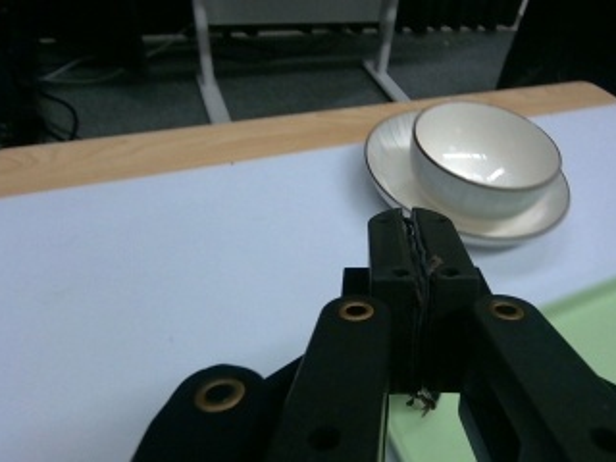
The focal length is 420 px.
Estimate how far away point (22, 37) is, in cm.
143.7
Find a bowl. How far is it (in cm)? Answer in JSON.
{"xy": [486, 156], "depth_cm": 36.2}
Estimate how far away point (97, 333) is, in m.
0.244
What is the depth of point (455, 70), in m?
2.108
